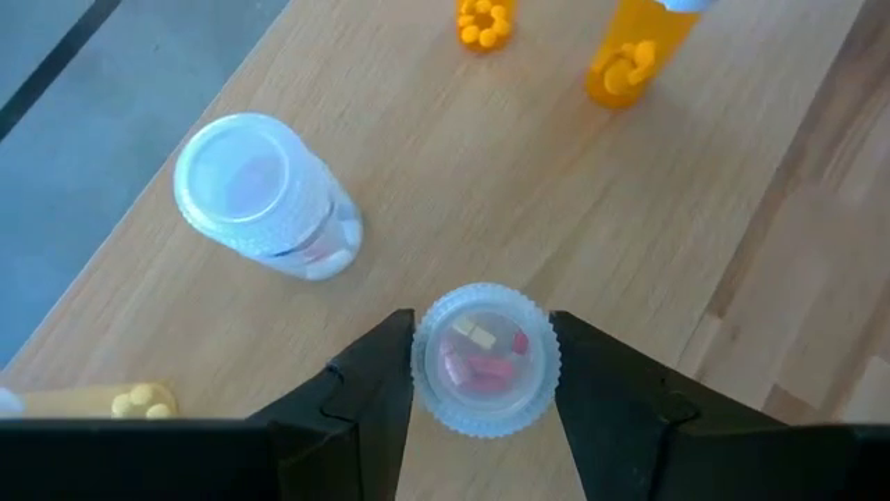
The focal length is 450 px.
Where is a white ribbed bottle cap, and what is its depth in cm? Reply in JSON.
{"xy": [487, 347], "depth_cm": 9.5}
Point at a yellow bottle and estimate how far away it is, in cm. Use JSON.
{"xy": [483, 42], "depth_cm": 17.1}
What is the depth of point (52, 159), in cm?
125.7
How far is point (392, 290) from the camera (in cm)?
15.8
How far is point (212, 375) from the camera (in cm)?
15.5
